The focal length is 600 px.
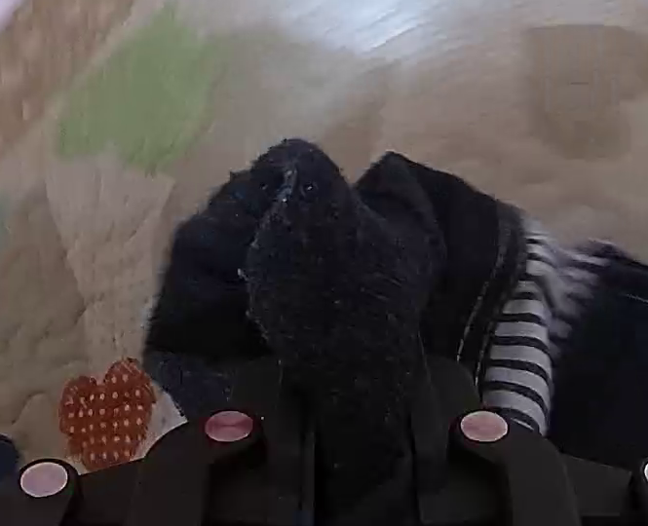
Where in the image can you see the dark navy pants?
(346, 290)

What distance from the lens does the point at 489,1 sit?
0.766 feet

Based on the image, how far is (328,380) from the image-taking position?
91mm

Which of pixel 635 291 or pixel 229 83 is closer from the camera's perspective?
pixel 635 291

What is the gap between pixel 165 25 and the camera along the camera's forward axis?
0.279 metres

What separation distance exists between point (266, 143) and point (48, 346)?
12.5 cm

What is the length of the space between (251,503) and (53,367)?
181 millimetres

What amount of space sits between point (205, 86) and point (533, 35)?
0.146 m

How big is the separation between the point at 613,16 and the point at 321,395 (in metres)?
0.211

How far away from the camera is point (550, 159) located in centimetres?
20.2

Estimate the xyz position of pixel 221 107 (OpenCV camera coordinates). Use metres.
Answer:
(-0.045, -0.066, 0.251)

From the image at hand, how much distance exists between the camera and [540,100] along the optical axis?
211 millimetres

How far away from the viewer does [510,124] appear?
0.693ft

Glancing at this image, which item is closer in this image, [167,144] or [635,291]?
[635,291]

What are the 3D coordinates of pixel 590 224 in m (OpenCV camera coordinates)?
(0.090, -0.011, 0.190)

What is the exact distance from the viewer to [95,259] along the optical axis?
23.9cm

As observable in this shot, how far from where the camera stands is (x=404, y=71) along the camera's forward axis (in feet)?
0.762

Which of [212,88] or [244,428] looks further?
[212,88]
